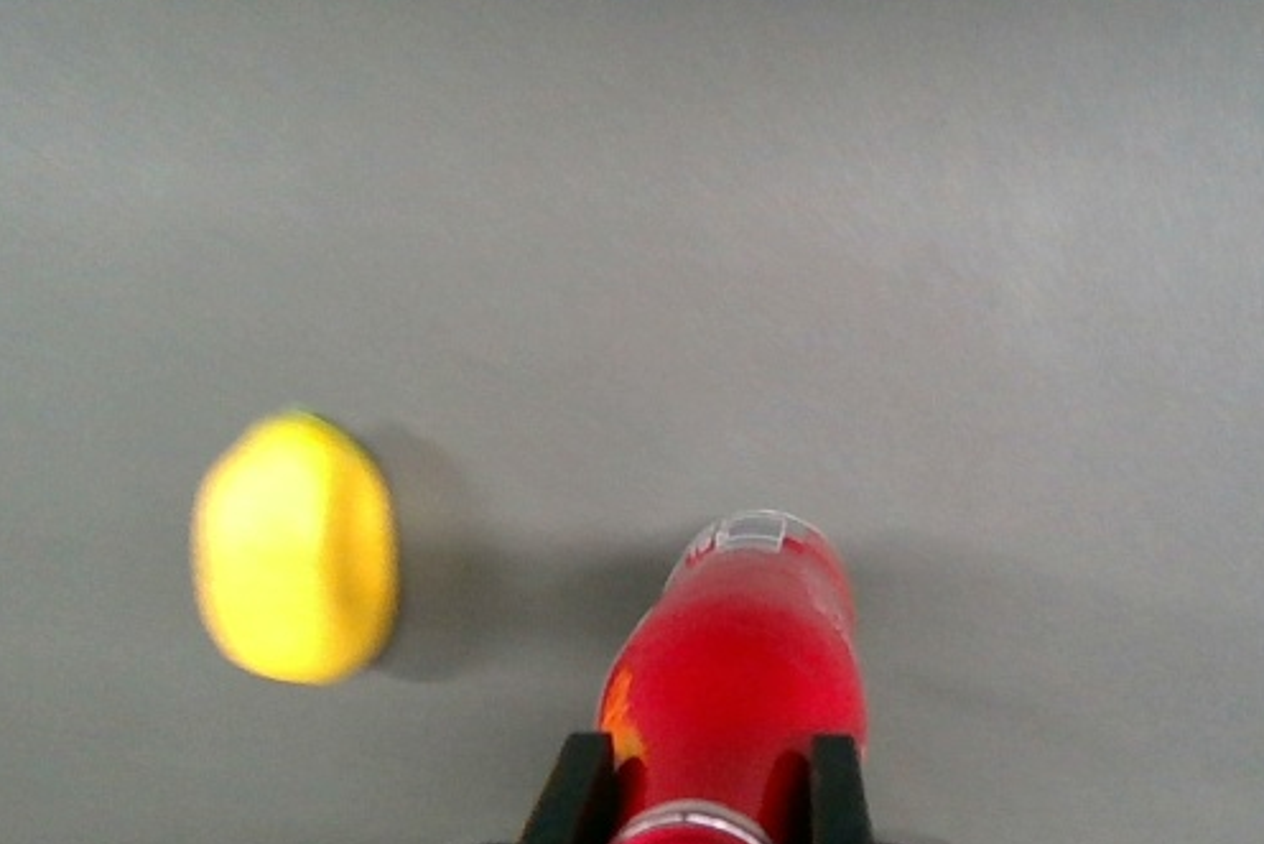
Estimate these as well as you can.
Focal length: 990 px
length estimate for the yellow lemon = 3.3 inches
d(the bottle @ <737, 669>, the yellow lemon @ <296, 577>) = 7.5 inches
